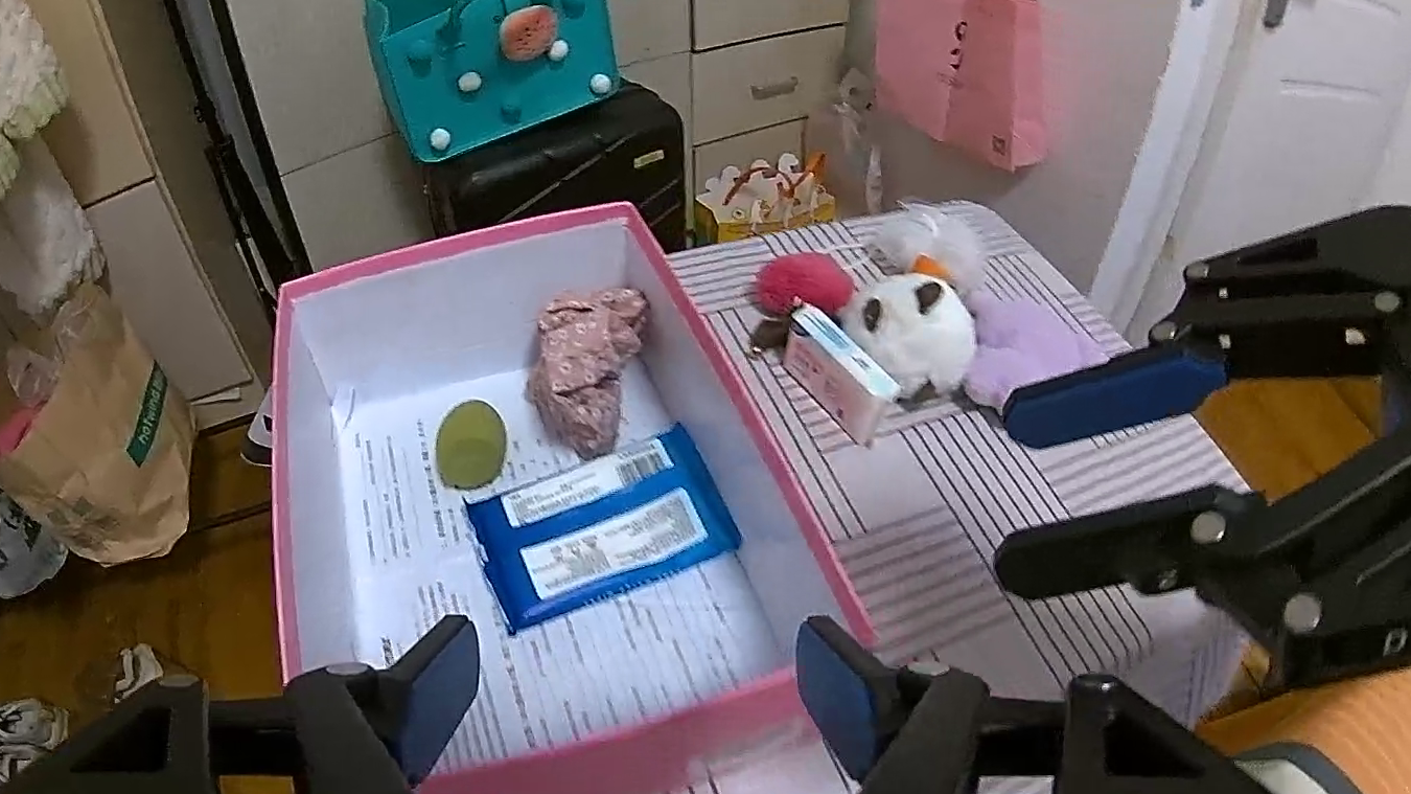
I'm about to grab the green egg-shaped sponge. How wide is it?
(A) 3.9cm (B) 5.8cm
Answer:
A
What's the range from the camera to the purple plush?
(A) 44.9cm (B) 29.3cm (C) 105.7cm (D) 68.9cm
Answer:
A
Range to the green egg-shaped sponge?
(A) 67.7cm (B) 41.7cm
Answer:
B
